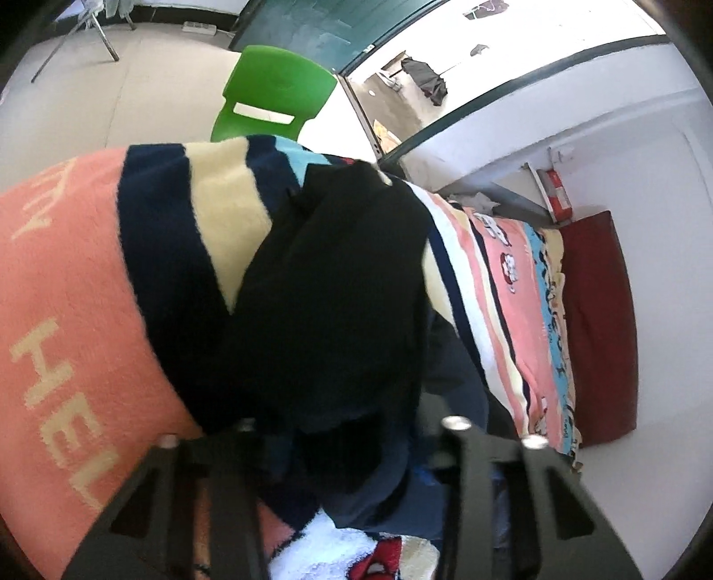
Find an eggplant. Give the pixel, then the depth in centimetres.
I'd need a view that shows the eggplant, and this one doesn't.
How far away from the viewer does point (272, 449) sit?
I'd estimate 7.3 centimeters.
